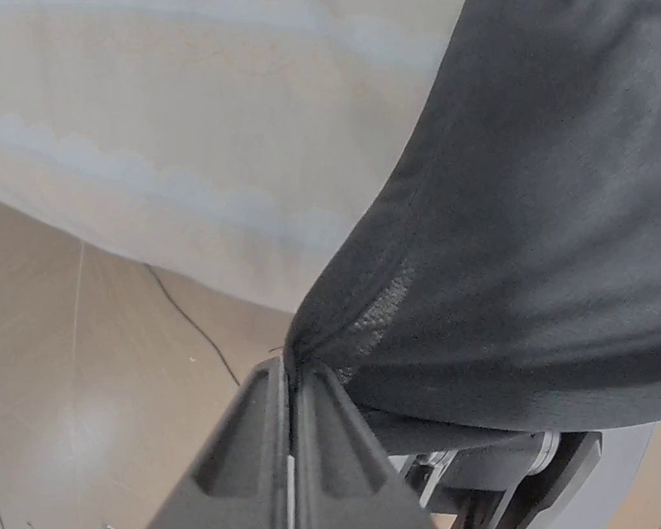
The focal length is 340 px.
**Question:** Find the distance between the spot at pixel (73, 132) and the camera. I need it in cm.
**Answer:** 11.9 centimeters.

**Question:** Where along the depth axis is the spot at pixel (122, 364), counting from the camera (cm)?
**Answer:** 70.6 centimeters.

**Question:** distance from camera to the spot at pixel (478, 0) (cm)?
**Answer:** 9.9 centimeters.

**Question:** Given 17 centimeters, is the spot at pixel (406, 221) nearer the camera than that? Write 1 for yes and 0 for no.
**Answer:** 1

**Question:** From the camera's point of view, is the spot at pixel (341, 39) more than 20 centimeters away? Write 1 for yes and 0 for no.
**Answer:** 0

